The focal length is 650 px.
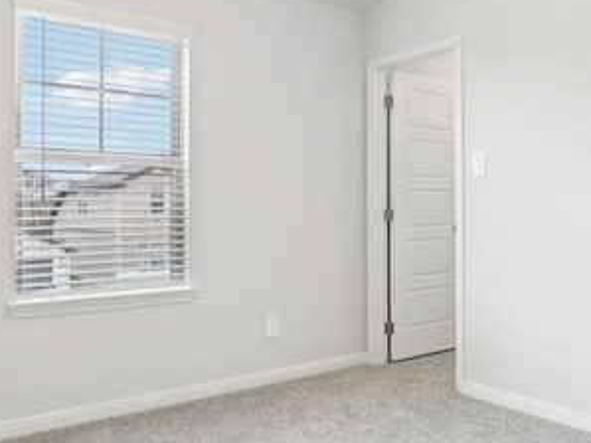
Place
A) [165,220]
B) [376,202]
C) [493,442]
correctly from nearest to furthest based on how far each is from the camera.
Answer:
[493,442] → [165,220] → [376,202]

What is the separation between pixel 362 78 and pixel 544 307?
1914 mm

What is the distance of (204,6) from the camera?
3.56 m

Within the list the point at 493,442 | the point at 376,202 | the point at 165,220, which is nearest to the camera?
the point at 493,442

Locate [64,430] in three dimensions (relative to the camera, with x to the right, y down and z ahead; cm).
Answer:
(-107, 97, 312)

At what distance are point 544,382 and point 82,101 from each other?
264 centimetres

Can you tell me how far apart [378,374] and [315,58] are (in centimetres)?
199

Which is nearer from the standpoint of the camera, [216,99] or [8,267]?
[8,267]

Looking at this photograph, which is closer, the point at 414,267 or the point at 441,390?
the point at 441,390

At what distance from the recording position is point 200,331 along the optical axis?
3.60 meters

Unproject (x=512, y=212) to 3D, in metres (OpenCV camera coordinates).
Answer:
(1.13, -0.05, 3.28)

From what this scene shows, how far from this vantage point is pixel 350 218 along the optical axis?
4.20 meters

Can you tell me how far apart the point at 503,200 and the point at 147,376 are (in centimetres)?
206

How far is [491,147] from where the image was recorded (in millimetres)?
3380

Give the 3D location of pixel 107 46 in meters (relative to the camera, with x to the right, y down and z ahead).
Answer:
(-0.92, -0.87, 3.25)

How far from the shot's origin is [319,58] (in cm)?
401

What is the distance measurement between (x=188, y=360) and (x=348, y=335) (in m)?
1.13

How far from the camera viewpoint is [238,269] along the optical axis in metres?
3.73

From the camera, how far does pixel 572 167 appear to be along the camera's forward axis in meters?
2.99

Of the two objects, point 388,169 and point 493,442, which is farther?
point 388,169

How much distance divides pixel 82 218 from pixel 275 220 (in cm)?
113

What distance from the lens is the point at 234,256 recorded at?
12.2 feet

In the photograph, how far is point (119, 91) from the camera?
3298 millimetres
